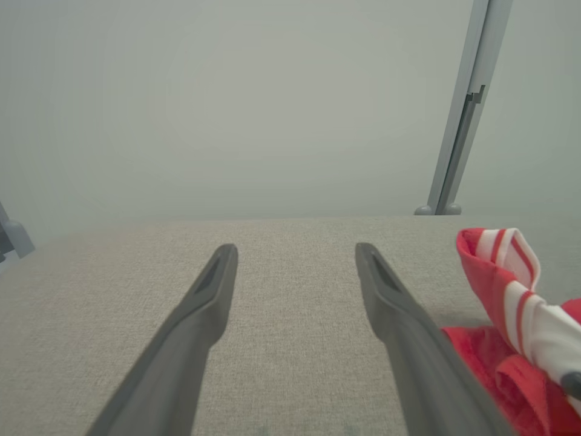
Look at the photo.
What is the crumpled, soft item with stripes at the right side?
A piece of cloth
how far is it the spot at [149, 149] to the grey post located at [462, 120]
Measure in mm.
654 mm
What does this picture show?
Two grey gripper fingers reach over a plain beige-grey textured surface, with a crumpled red and white cloth at the right and a pale wall and metal posts behind.
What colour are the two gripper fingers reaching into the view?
Grey
How much extra depth does the spot at [105, 166] have over the spot at [411, 250]? Measure in mm.
295 mm
